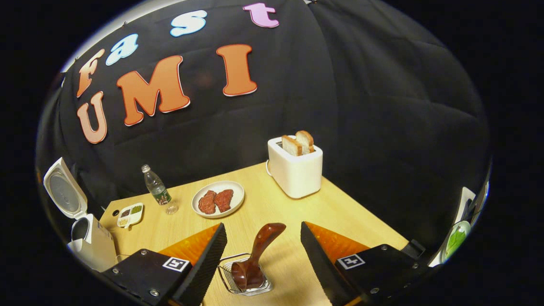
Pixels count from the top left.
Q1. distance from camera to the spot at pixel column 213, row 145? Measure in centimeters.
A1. about 72.0 centimeters

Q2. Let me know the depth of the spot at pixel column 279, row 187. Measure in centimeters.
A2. about 56.1 centimeters

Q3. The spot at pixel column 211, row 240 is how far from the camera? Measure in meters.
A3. about 0.099 meters

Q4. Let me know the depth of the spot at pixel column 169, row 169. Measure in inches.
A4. about 26.6 inches

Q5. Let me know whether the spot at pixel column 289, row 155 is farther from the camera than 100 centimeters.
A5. no

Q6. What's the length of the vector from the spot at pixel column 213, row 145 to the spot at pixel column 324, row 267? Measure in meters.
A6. about 0.738 meters

